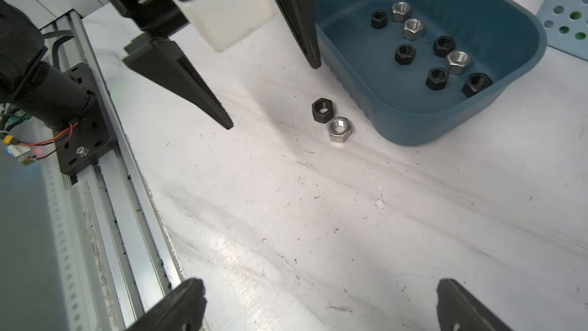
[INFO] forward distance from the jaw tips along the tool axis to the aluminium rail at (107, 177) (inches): 7.5
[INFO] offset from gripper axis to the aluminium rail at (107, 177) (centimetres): 26.5 to the left, 6.8 down
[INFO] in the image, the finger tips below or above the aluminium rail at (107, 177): below
